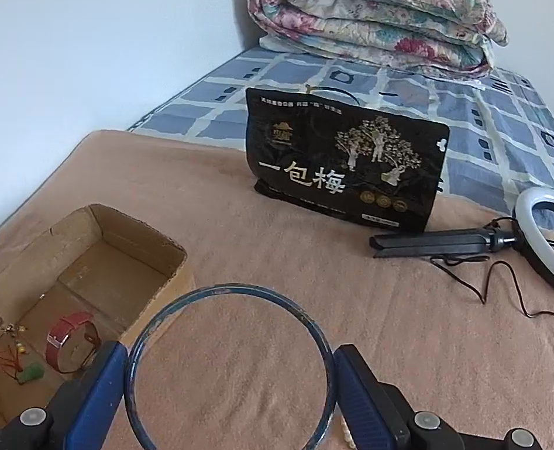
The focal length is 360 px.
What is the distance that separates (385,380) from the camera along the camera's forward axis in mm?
300

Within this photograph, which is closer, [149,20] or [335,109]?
[335,109]

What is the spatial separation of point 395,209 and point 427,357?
17.2cm

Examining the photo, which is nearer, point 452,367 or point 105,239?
point 452,367

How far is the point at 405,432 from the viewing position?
6.9 cm

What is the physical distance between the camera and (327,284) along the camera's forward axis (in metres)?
0.38

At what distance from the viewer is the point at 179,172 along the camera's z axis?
1.724 ft

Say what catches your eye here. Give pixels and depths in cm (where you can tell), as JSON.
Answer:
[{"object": "partly hidden pearl bracelet", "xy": [347, 431]}, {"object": "thin blue bangle", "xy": [231, 291]}, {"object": "red watch", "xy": [68, 342], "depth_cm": 27.3}, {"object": "folded floral quilt", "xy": [374, 14], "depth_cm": 85.9}, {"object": "black snack bag", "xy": [345, 162], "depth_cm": 40.8}, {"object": "open cardboard box", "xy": [117, 225], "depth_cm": 38.4}]

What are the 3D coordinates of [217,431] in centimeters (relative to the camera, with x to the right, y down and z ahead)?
(-4.6, 17.3, 26.4)

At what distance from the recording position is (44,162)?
51.7cm

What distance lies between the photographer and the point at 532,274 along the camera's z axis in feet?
1.28

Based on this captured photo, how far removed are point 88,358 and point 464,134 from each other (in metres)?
0.77

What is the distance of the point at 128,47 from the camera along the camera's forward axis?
0.63m

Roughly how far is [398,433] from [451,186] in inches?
21.46

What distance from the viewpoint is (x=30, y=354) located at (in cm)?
29.3

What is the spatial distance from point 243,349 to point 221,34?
0.91 m

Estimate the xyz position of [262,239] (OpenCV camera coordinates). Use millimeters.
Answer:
(-17, 17, 428)

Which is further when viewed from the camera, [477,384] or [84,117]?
[84,117]
